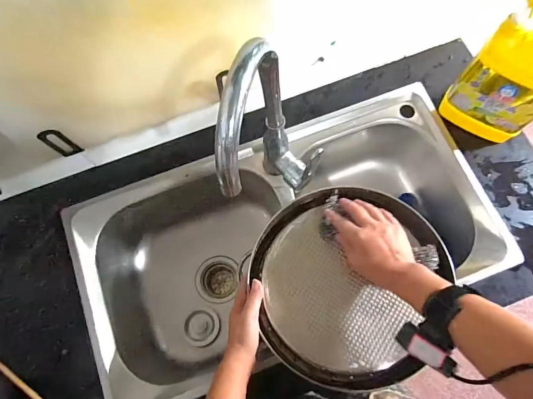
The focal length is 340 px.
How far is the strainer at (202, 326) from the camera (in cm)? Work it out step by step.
Opposite edges: (201, 309), (201, 347)
True span ≈ 8.4 cm
Apparent span = 347 - 309 = 38 px
Depth = focal length × true span / apparent span = 340 × 8.4 / 38 = 75.2 cm
